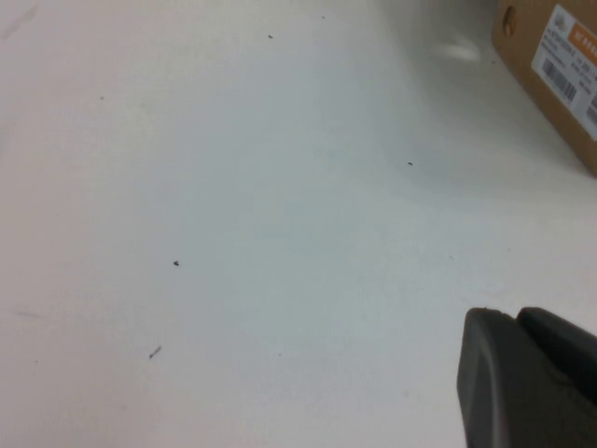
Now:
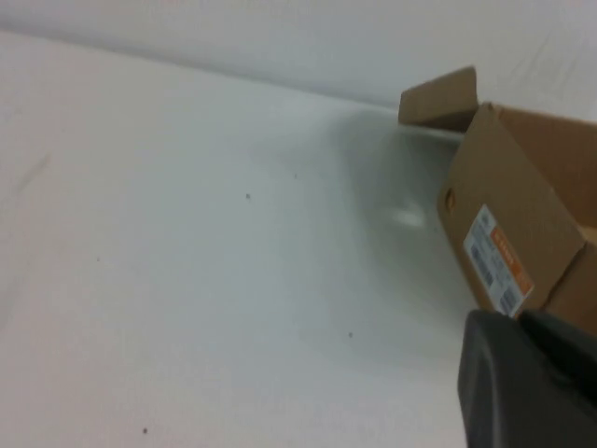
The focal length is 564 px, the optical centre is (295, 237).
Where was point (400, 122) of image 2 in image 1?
out of view
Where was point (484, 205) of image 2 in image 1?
[557, 6]
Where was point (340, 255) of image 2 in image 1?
[386, 88]
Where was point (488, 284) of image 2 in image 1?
[569, 99]
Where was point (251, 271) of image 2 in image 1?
[282, 106]
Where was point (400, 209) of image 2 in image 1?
[449, 45]
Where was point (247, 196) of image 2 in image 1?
[268, 39]
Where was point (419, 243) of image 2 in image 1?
[476, 74]
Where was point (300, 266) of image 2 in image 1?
[340, 100]
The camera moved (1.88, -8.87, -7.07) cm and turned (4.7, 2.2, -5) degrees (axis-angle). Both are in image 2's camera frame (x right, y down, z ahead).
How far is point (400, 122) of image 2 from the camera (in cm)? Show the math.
Match in image 1: out of view, so can't triangulate
Depth by eye: about 74.7 cm
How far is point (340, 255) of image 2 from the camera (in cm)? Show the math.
Match in image 1: (386, 88)
Lens distortion: small
Without the rotation = (386, 88) rotated by (-4.7, -2.2, 5) degrees = (373, 145)
Parallax in y = 145 - 255 = -110 px
Pixels from centre = 145 - 237 = -92 px
Depth = (focal length * move down - pixels from centre * move ahead) / parallax = (564 * (-8.87) - (-92) * (-7.07)) / (-110) = (-5002.68 - 650.44) / (-110) = -5653.12 / (-110) = 51.4 cm
